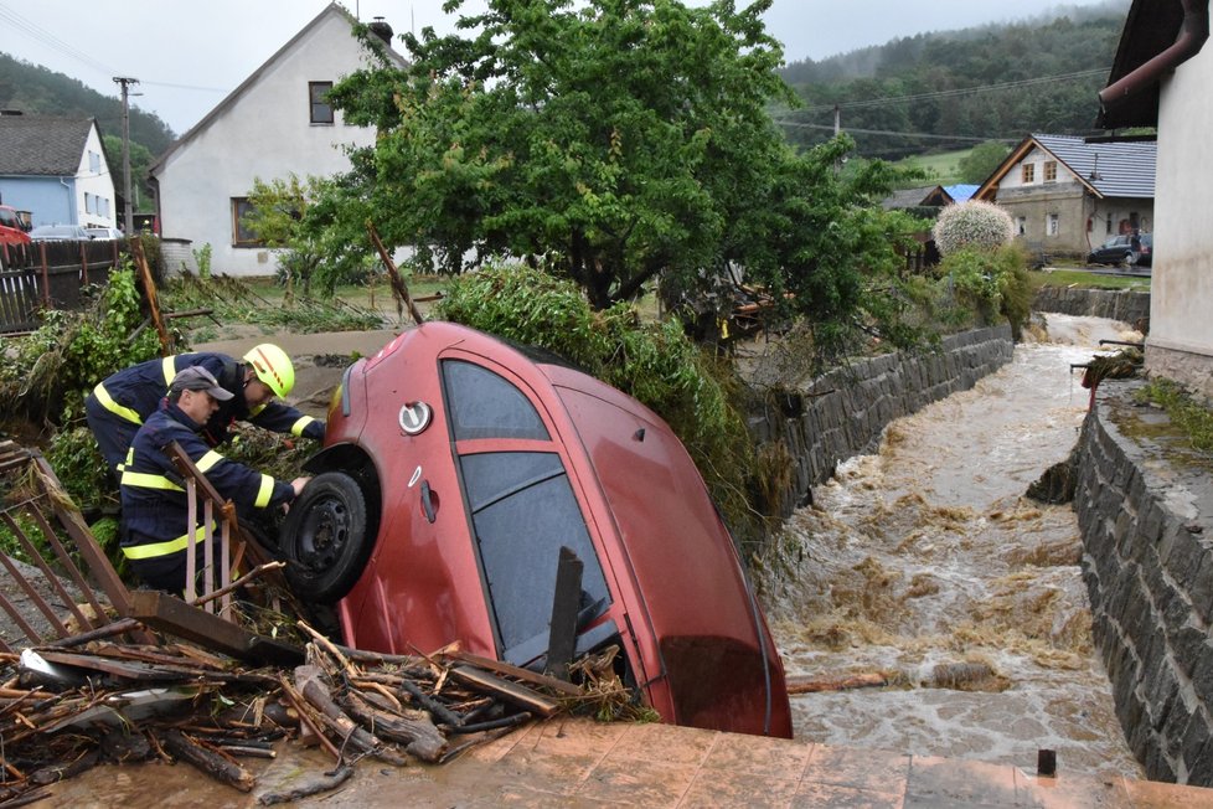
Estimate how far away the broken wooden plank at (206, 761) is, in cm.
377.3
